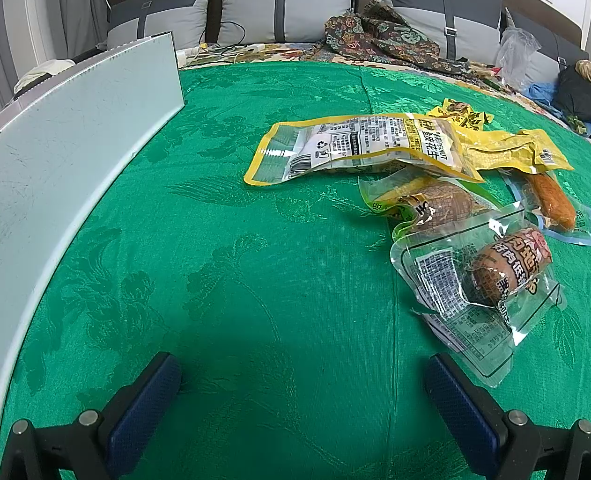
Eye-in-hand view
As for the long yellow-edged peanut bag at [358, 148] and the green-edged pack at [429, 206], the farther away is the long yellow-edged peanut bag.
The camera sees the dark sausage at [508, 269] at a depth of 11.0cm.
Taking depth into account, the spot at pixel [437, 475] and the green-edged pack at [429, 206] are 12.3cm apart.
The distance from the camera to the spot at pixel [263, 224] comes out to 16.2cm.
